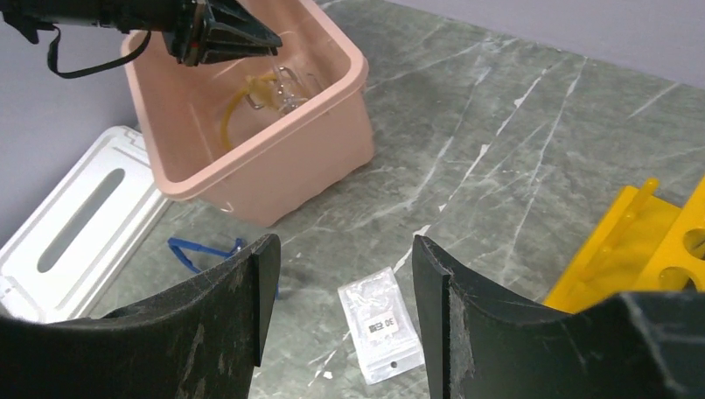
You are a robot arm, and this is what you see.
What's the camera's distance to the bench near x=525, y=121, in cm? 41.6 cm
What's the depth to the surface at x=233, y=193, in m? 0.360 m
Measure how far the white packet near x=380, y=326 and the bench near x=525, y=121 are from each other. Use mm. 271 mm
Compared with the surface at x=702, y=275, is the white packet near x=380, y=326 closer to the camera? no
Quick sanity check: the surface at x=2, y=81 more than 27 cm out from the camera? yes
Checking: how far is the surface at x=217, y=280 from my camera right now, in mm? 99 mm
